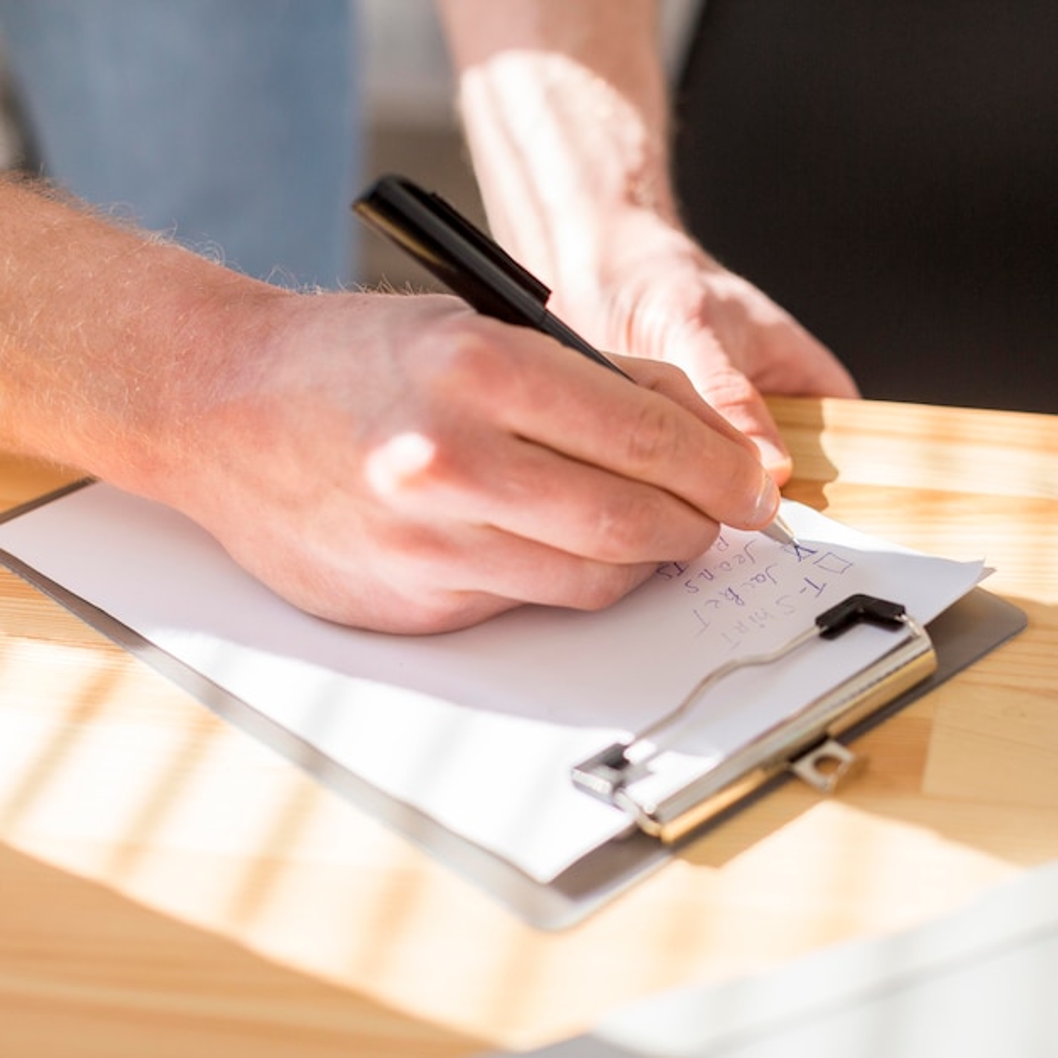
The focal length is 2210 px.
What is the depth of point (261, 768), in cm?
51.3
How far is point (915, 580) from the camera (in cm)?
56.3
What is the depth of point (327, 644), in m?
0.557
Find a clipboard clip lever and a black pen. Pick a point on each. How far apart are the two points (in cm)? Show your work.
Clipboard clip lever: pixel (774, 744), depth ≈ 50.3 cm
Black pen: pixel (475, 267), depth ≈ 54.0 cm
Difference in the image plane ≈ 13.2 cm
Depth difference = 54.0 - 50.3 = 3.7 cm
Straight-line distance = √(difference in the image plane² + depth difference²) = √(13.2² + 3.7²) = 13.7 cm
